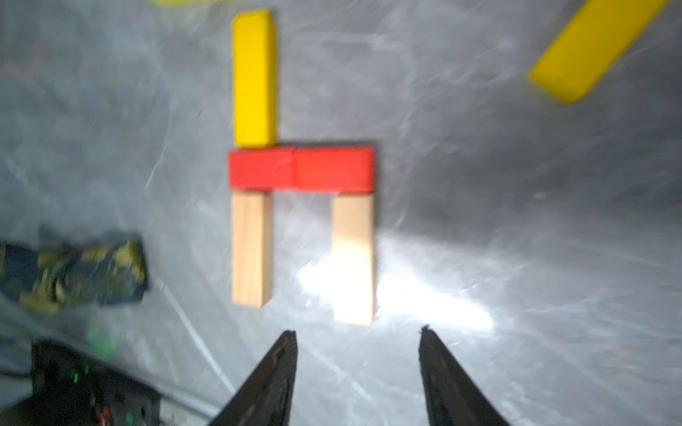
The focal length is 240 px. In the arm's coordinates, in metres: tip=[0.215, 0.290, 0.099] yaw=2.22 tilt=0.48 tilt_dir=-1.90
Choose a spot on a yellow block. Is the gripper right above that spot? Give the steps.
Yellow block: at (254, 52)
Where the gripper would land: (383, 270)
Gap right in the picture ~ -0.096 m
Gap up in the picture ~ 0.155 m
Picture right, in the arm's axes = (cos(yaw), sin(yaw)) = (cos(2.22), sin(2.22)) = (-0.605, 0.797)
Picture up, in the arm's axes = (-sin(yaw), cos(yaw)) = (-0.797, -0.605)
Move = gap right * picture right + gap up * picture up = -0.096 * (-0.605, 0.797) + 0.155 * (-0.797, -0.605) = (-0.065, -0.170) m
Goal = tip + move = (0.215, 0.290) + (-0.065, -0.170) = (0.150, 0.120) m
Distance to move = sqrt((-0.065)**2 + (-0.170)**2) = 0.182 m
Lined up (within 0.02 m)? 0.182 >= 0.02, so no
